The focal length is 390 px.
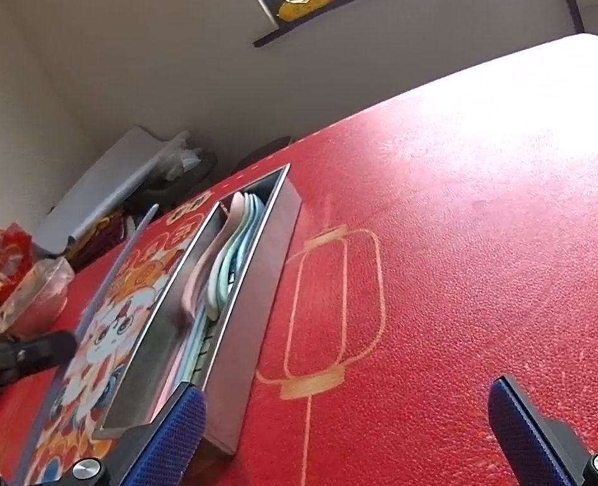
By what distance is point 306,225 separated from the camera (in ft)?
1.158

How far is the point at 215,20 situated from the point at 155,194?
609 mm

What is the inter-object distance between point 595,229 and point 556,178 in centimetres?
6.1

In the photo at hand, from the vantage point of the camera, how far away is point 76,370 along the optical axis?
0.400 metres

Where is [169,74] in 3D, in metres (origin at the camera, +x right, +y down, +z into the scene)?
(-0.465, -0.602, 1.253)

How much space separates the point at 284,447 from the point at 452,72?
1.267 metres

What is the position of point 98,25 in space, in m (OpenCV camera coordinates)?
(-0.760, -0.818, 1.160)

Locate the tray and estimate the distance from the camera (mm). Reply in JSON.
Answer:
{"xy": [248, 281], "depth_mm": 255}

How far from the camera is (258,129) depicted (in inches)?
52.27

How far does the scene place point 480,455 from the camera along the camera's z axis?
0.121 m

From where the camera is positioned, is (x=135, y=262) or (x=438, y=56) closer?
(x=135, y=262)

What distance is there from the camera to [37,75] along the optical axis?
1216 millimetres

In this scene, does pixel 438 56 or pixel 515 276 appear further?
pixel 438 56

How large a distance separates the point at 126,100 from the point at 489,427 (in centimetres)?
152.5

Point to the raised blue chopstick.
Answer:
(114,269)

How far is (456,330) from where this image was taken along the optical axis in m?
0.176

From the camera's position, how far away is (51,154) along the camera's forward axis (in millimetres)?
1209

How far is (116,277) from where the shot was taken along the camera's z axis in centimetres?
58.6

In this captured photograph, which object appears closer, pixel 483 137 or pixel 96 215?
pixel 483 137
